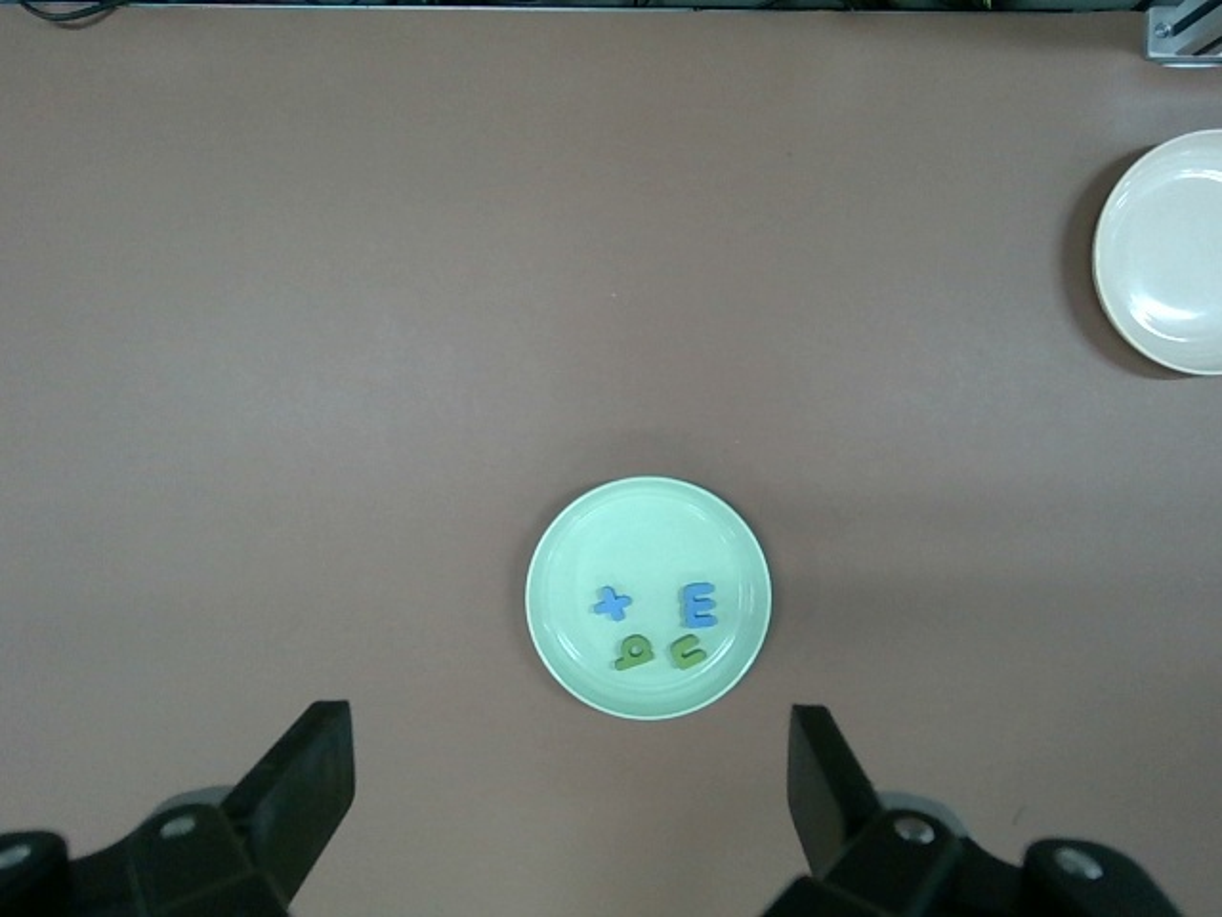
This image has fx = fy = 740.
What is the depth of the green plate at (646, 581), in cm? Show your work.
Physical size ≈ 20.0 cm
Edges: (526, 598), (770, 598)
Size in pixels = 770 - 526 = 244 px
Distance from the camera = focal length · physical size / size in pixels = 740 · 20.0 / 244 = 60.7 cm
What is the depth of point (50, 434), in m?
0.613
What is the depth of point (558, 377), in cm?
62.0
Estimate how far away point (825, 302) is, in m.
0.622
